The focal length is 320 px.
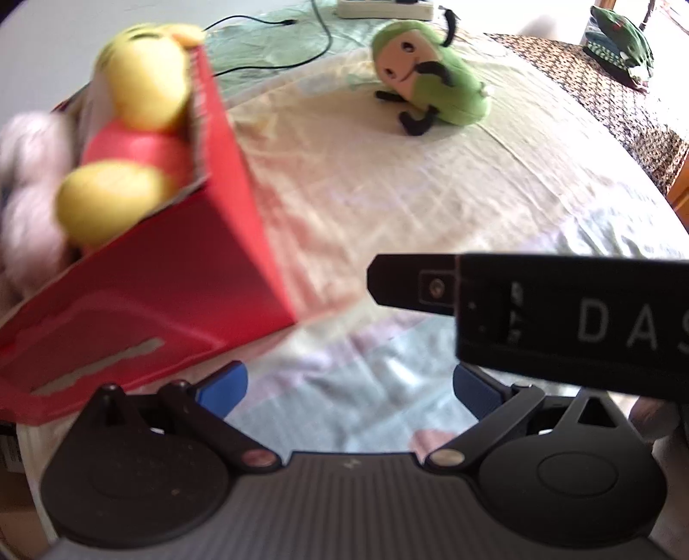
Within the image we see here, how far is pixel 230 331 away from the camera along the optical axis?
16.7cm

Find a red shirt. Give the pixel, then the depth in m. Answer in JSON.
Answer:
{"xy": [128, 142], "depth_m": 0.098}

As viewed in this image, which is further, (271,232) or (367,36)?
(367,36)

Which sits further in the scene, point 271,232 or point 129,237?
point 271,232

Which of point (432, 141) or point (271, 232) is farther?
point (432, 141)

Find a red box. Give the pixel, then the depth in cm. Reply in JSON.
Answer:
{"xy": [181, 275], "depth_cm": 10.7}

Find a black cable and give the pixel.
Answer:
[329,41]

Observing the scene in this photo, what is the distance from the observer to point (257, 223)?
0.191 meters

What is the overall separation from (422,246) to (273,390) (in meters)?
0.136

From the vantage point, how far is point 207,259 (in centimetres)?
10.7

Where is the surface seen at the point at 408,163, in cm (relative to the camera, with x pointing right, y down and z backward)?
(4.3, -10.2, -24.9)

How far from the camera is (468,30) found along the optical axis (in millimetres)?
371

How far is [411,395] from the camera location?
179mm

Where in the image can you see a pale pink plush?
(26, 194)

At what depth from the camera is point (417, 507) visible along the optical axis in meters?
0.046

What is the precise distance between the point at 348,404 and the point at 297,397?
0.030 metres

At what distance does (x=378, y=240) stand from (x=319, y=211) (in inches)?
1.96

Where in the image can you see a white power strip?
[383, 8]

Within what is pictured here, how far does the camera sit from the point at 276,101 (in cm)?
29.0

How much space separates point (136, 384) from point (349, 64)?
0.385 metres

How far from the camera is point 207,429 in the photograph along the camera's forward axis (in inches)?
2.71

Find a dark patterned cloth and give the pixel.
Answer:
[603, 94]

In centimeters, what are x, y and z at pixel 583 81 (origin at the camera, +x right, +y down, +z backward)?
(59.0, -52.9, -53.9)
